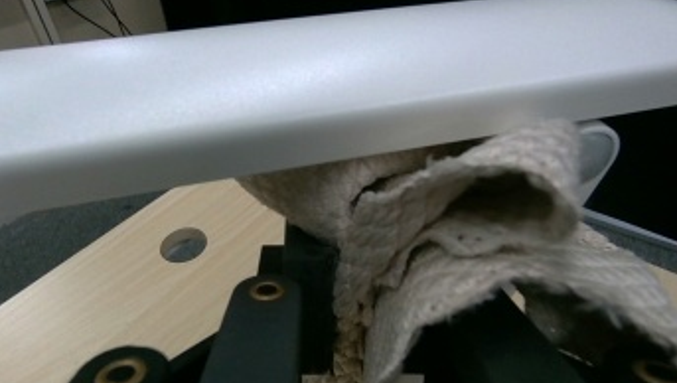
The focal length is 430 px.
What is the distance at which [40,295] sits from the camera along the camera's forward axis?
0.395m

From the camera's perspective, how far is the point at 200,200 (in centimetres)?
49.9

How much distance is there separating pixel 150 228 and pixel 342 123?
458 mm

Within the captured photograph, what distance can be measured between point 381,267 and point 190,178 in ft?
0.114

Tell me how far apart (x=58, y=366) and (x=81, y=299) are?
0.068 meters

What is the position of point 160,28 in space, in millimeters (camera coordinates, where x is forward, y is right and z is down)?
(1578, -675, -619)

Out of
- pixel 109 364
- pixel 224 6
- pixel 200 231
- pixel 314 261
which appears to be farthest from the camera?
pixel 224 6

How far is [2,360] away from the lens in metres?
0.345

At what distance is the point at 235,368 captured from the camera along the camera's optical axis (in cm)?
5.4

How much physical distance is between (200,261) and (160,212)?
9.7 cm

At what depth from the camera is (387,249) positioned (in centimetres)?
7.2

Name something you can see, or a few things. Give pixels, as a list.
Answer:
- beige cloth [470, 229]

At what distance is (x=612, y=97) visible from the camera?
71 millimetres

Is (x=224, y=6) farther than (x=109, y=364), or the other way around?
(x=224, y=6)

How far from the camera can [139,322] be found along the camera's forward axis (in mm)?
374

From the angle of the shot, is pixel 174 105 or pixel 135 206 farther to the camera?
pixel 135 206

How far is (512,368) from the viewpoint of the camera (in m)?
0.058

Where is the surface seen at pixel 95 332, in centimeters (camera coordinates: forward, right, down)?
(36.6, -21.7, 12.6)
